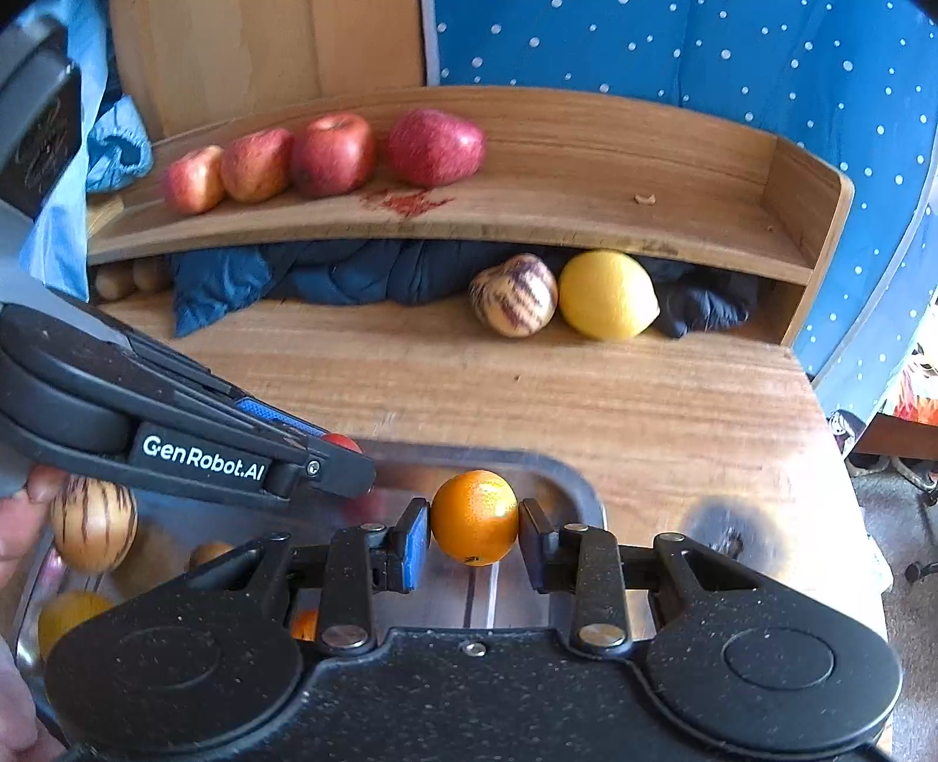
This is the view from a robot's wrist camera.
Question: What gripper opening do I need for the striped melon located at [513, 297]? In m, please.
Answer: 0.05 meters

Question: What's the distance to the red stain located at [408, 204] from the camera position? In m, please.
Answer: 0.26 meters

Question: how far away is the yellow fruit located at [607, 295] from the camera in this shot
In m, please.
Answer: 0.24 meters

